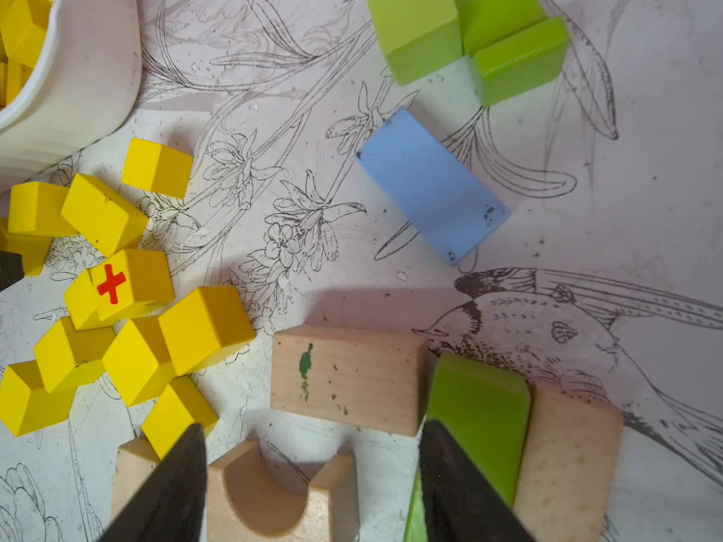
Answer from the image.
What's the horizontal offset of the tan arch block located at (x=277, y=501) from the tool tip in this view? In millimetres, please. Left 16 millimetres
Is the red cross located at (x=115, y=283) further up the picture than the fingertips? Yes
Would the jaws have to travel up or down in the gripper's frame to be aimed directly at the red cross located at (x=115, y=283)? Down
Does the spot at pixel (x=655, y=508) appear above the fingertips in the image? No
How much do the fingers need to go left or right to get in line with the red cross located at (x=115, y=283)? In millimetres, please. Left 106 millimetres
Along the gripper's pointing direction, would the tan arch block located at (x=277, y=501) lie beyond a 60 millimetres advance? No
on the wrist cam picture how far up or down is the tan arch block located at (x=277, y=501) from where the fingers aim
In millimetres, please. Down 90 millimetres
